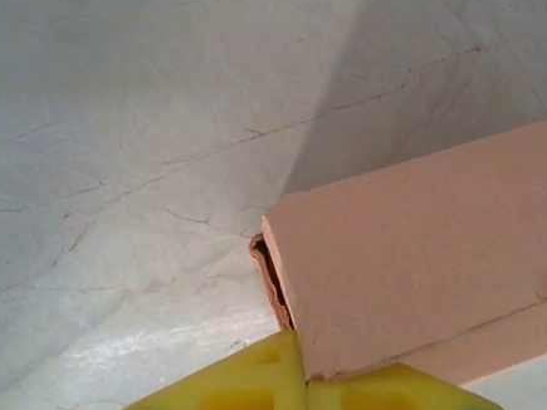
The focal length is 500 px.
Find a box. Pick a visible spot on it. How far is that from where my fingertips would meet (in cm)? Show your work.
Where the fingertips would meet: pixel (307, 362), depth ≈ 9.3 cm
Box: pixel (463, 262), depth ≈ 8.3 cm
Forward = object depth − fingertip depth = 8.3 − 9.3 = -1.0 cm
Right of the fingertips ≈ 2.6 cm
Down from the fingertips ≈ -2.0 cm
Distance = √(forward² + right² + down²) = √((-1.0)² + 2.6² + (-2.0)²) = 3.4 cm
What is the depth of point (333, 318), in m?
0.08
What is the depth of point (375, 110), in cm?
19.8
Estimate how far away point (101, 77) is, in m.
0.17
